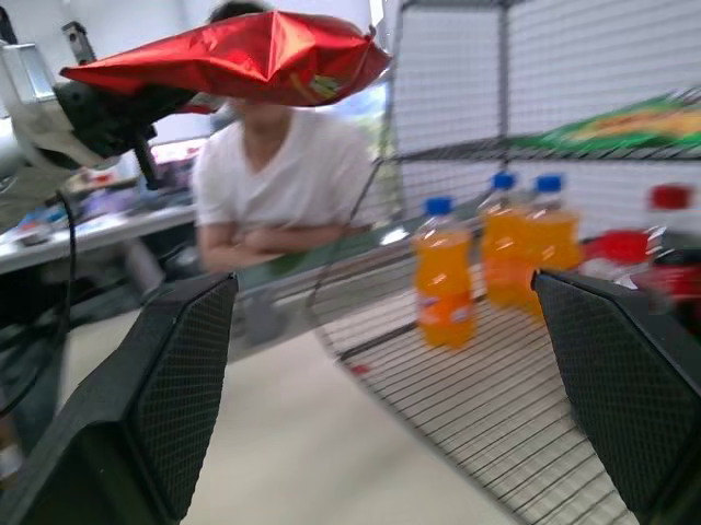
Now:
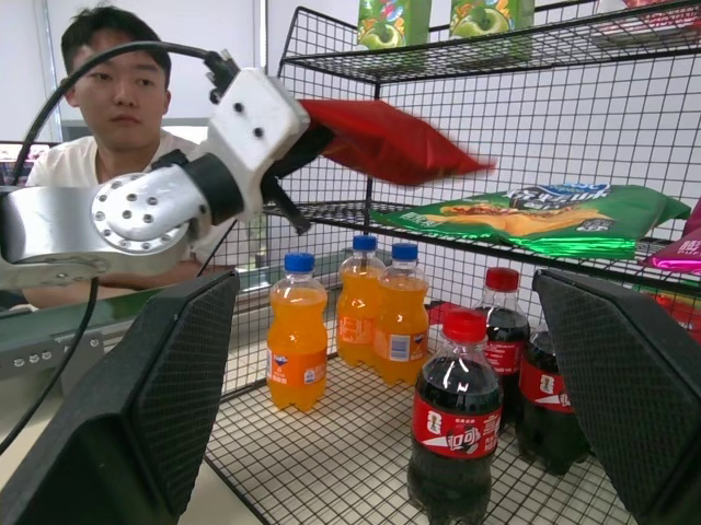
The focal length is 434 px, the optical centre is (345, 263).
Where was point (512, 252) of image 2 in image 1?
[684, 156]
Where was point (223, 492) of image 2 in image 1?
[390, 417]
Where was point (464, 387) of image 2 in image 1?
hidden
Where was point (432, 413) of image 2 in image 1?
hidden
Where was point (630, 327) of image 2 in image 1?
on the gripper
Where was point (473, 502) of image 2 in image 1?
hidden
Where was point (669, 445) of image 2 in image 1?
on the gripper
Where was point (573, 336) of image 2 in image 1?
on the gripper
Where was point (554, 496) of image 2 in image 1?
out of view
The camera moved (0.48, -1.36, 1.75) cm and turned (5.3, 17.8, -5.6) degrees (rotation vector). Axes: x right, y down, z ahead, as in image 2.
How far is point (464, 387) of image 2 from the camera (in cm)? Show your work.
In image 1: hidden, so can't triangulate
Estimated depth ≈ 31.5 cm
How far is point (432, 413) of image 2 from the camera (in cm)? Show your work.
In image 1: hidden, so can't triangulate
Estimated depth ≈ 32.2 cm
